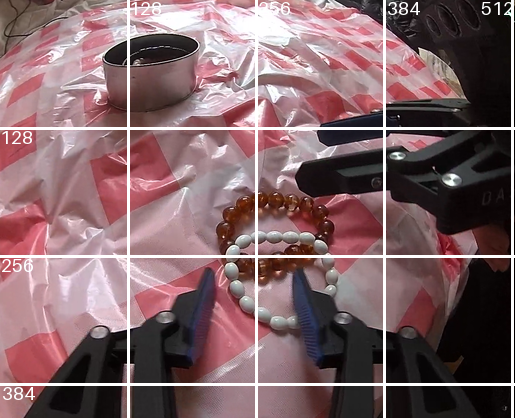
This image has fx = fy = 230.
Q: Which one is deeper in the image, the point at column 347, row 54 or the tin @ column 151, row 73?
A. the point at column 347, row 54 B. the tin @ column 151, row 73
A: A
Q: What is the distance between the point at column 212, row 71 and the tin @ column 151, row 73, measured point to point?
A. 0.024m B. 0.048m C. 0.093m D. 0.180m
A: C
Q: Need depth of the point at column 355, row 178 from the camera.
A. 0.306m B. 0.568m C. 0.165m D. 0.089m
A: D
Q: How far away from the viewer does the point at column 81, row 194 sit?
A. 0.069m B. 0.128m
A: B
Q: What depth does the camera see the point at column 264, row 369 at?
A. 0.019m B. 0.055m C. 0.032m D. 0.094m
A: D
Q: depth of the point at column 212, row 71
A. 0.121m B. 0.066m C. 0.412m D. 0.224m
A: D
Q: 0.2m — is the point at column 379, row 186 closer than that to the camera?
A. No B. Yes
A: B
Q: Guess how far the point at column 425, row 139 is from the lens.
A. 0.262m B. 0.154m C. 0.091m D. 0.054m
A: A
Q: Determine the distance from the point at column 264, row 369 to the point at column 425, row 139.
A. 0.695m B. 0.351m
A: B
